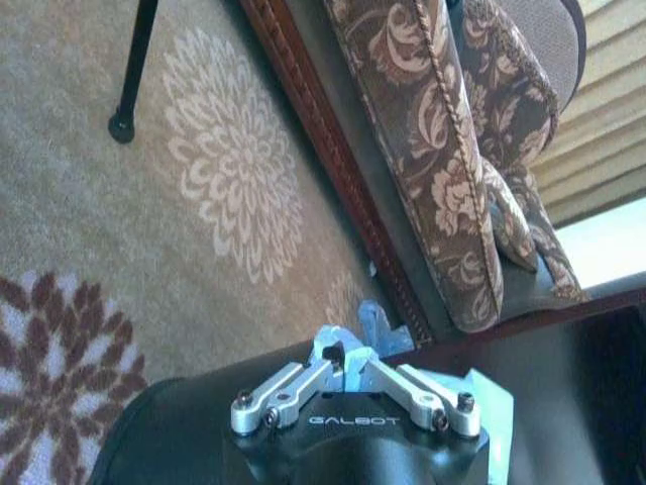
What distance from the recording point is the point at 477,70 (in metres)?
1.356

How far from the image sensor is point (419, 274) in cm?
119.8

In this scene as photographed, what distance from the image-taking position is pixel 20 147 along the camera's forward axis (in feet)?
1.216

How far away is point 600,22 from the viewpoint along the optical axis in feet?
7.265

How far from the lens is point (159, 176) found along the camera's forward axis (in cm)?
53.0

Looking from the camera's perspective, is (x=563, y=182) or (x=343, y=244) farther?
(x=563, y=182)

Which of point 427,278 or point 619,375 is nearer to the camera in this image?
point 619,375

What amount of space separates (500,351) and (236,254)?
1.958ft

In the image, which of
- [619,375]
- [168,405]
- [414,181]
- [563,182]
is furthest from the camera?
[563,182]

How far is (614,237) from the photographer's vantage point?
8.503ft

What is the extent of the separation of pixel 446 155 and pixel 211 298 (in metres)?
0.615

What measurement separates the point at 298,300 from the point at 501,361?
0.476m

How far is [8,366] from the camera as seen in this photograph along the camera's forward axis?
0.318m

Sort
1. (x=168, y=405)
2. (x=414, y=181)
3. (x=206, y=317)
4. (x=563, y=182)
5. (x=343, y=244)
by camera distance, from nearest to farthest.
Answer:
(x=168, y=405)
(x=206, y=317)
(x=414, y=181)
(x=343, y=244)
(x=563, y=182)

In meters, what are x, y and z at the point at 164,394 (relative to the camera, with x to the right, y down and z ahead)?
(-0.203, 0.138, 0.406)

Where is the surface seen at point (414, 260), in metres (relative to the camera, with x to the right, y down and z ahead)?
(0.305, 0.036, 1.159)

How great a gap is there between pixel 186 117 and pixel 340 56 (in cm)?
36.6

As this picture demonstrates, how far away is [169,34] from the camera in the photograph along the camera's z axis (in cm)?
61.6

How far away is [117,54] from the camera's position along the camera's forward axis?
1.665 feet

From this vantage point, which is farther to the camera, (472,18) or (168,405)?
(472,18)

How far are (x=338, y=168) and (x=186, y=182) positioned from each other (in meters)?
0.468

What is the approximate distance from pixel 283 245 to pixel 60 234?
0.471m

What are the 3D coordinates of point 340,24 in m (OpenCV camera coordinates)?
(0.026, -0.340, 0.670)
